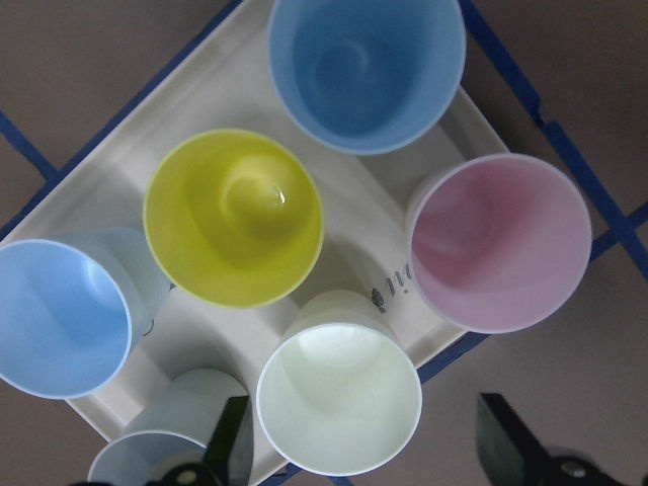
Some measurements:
Give the 3D distance separating the spot at (384, 77) and the spot at (473, 93). Round it.
0.06 meters
Give the 3D distance separating the spot at (289, 450) and the spot at (513, 231). Round it.
0.17 meters
Give the 3D distance separating the spot at (144, 86) and the spot at (374, 209). Round it.
0.16 meters
